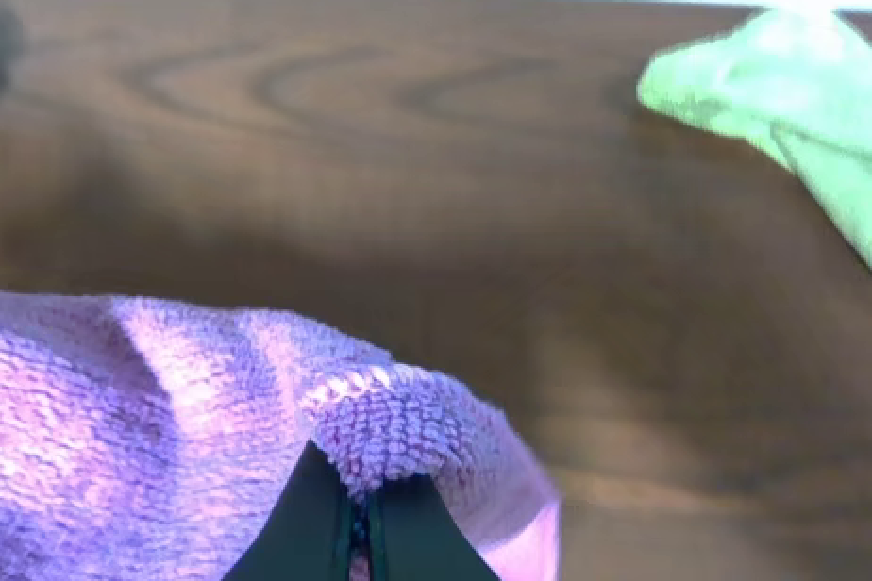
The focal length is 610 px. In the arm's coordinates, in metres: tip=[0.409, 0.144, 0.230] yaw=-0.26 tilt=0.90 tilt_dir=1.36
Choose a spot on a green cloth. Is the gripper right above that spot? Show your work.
Green cloth: pixel (784, 83)
Going straight down, the gripper lands at: (379, 526)
Gap right in the image ≈ 0.248 m
Gap up in the image ≈ 0.242 m
Image right, in the arm's axes = (cos(yaw), sin(yaw)) = (cos(-0.26), sin(-0.26)) = (0.966, -0.257)
Image up, in the arm's axes = (-sin(yaw), cos(yaw)) = (0.257, 0.966)
Move = gap right × image right + gap up × image up = 0.248 × (0.966, -0.257) + 0.242 × (0.257, 0.966) = (0.302, 0.170) m
Goal = tip + move = (0.409, 0.144) + (0.302, 0.170) = (0.711, 0.314) m
Length of the move = √(0.302² + 0.170²) = 0.347 m
Lined up (within 0.02 m)? 0.347 ≥ 0.02, so no
